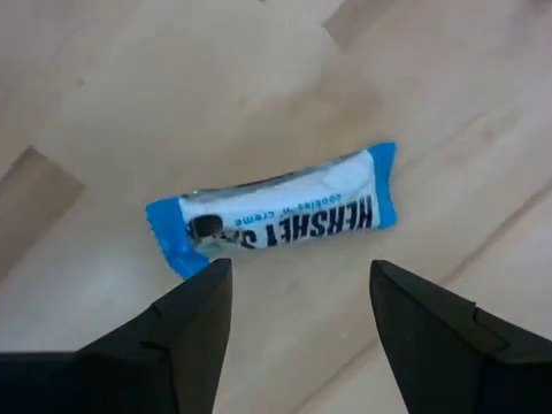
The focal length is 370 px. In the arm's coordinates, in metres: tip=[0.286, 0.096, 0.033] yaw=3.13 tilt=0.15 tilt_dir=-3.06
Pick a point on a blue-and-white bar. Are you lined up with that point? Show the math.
Blue-and-white bar: pixel (277, 215)
Where the gripper would land: (287, 242)
Error right in the image ≈ -0.004 m
Error up in the image ≈ 0.011 m
Image right, in the arm's axes = (cos(yaw), sin(yaw)) = (cos(3.13), sin(3.13)) = (-1.000, 0.012)
Image up, in the arm's axes = (-sin(yaw), cos(yaw)) = (-0.012, -1.000)
Move = error right × image right + error up × image up = -0.004 × (-1.000, 0.012) + 0.011 × (-0.012, -1.000) = (0.004, -0.011) m
Goal = tip + move = (0.286, 0.096) + (0.004, -0.011) = (0.290, 0.085) m
Distance to move = √(0.004² + (-0.011)²) = 0.012 m
Lined up (within 0.02 m)? 0.012 < 0.02, so yes
